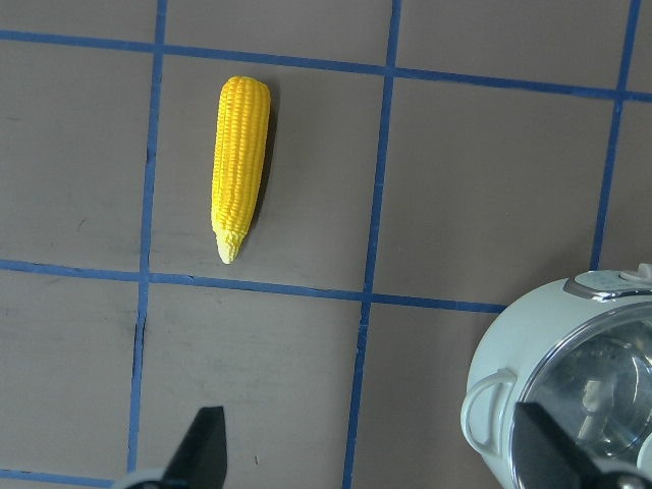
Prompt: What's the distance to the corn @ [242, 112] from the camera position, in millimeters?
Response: 452 mm

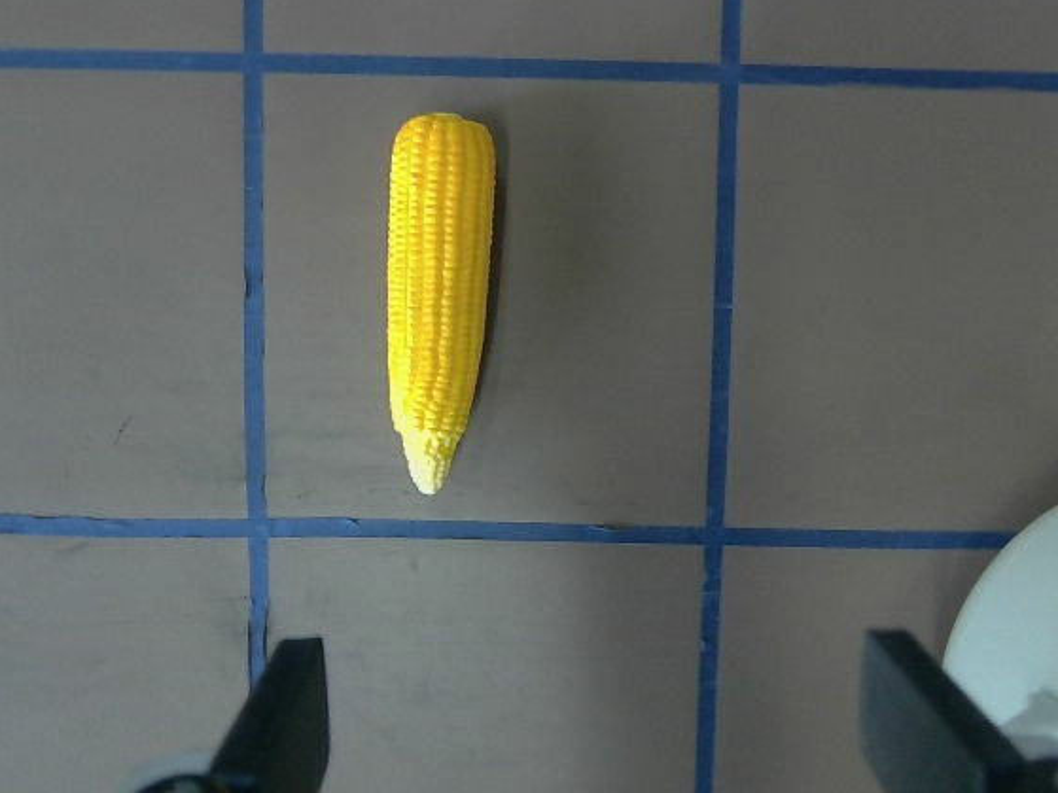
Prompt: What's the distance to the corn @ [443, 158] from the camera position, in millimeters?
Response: 402 mm

